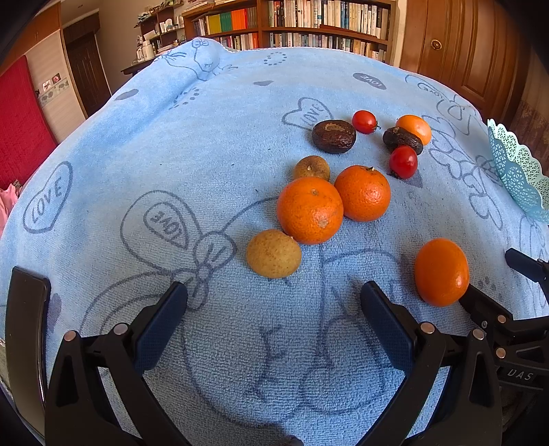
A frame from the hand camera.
Quick sanity check: the spot at pixel column 374, row 383 more than 14 cm out from the camera? Answer yes or no.
Answer: No
Which is nearest the camera out of the spot at pixel column 333, row 384 and the spot at pixel column 239, row 268?
Answer: The spot at pixel column 333, row 384
For this image, determine the depth of the spot at pixel column 231, row 76.
Answer: 29.8 cm
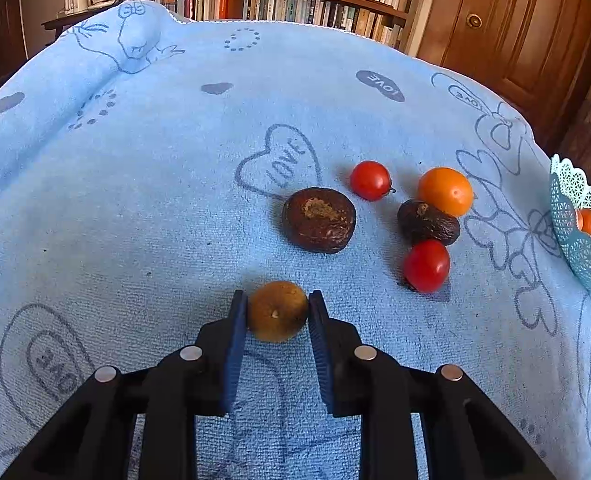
Quick sanity check: the spot at pixel column 160, row 266 more than 10 cm out from the camera? Answer yes or no.
Answer: Yes
Which is nearest the camera out of the spot at pixel column 276, row 448 and the spot at pixel column 328, row 167?
Answer: The spot at pixel column 276, row 448
For this image, determine the depth of the spot at pixel column 343, row 316.
Answer: 13.5 cm
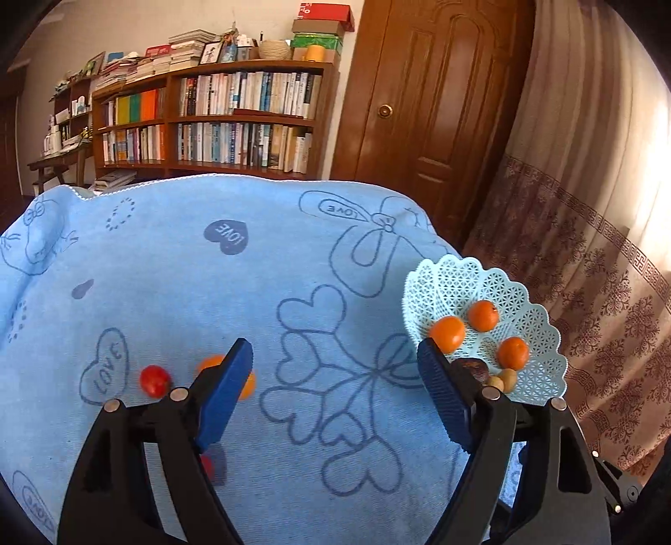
Quick sanity check: the spot at pixel column 306, row 148 more than 200 cm out from the camera? Answer yes or no.
Answer: No
For this image, determine the depth of the spot at pixel column 161, row 243.
Answer: 28.4 cm
